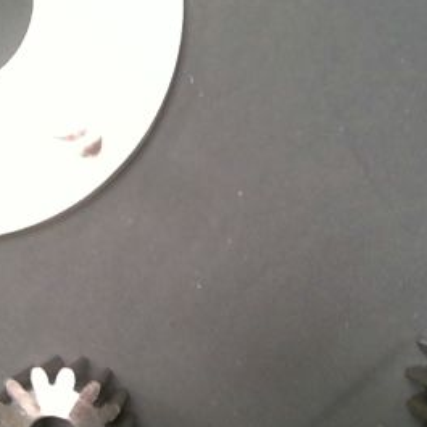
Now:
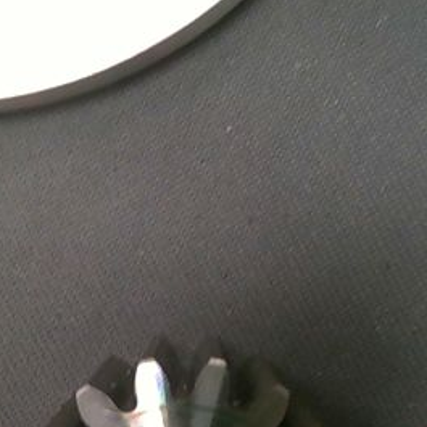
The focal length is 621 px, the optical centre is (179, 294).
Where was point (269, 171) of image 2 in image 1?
[115, 273]
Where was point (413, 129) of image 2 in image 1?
[188, 254]
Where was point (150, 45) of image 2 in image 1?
[53, 213]
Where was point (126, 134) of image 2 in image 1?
[42, 252]
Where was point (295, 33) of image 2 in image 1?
[129, 204]
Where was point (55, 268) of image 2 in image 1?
[5, 318]
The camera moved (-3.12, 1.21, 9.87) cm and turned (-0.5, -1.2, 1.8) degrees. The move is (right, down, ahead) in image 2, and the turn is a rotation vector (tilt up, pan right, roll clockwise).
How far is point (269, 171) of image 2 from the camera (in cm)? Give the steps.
Match in image 1: (115, 273)
Lens distortion: small
Without the rotation = (115, 273) rotated by (0.5, 1.2, -1.8) degrees = (127, 269)
Shift in x = 127 − 269 = -142 px
Pixels from centre = 127 − 179 = -52 px
Depth = (focal length × move right − pixels from centre × move ahead) / shift = (621 × (-3.12) − (-52) × 9.87) / (-142) = (-1937.52 − (-513.24)) / (-142) = -1424.28 / (-142) = 10.0 cm
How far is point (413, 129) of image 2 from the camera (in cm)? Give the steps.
Match in image 1: (188, 254)
Lens distortion: small
Without the rotation = (188, 254) rotated by (0.5, 1.2, -1.8) degrees = (200, 248)
Shift in x = 200 − 413 = -213 px
Pixels from centre = 200 − 179 = 21 px
Depth = (focal length × move right − pixels from centre × move ahead) / shift = (621 × (-3.12) − 21 × 9.87) / (-213) = (-1937.52 − 207.27) / (-213) = -2144.79 / (-213) = 10.1 cm
